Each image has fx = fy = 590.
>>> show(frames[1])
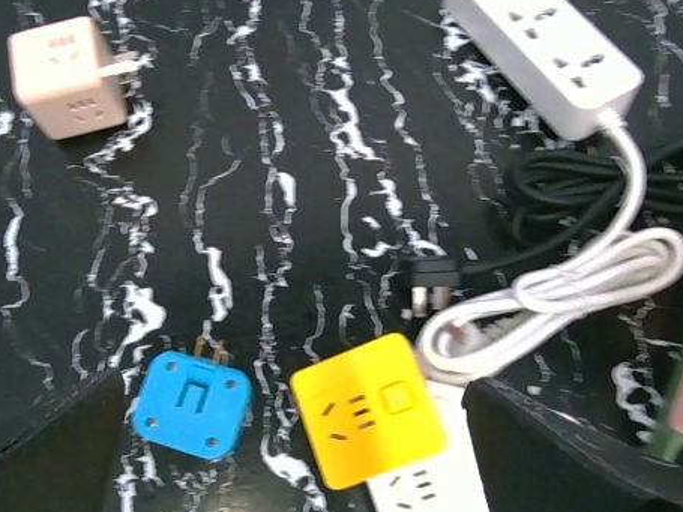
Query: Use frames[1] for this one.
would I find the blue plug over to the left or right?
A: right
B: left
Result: B
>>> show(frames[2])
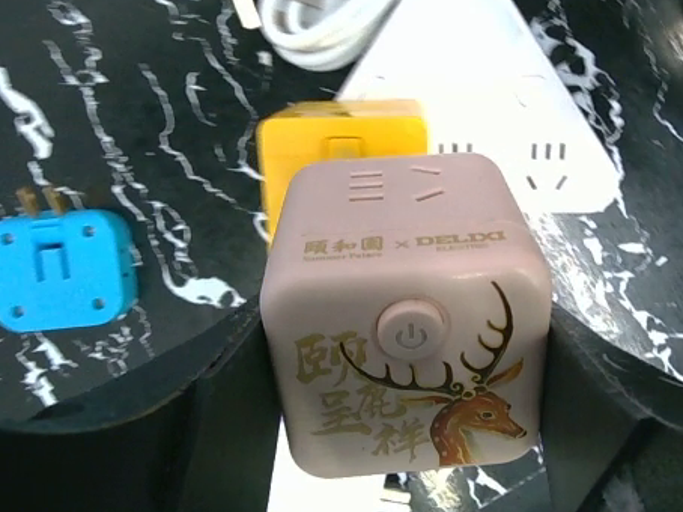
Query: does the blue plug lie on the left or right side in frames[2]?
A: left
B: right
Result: A
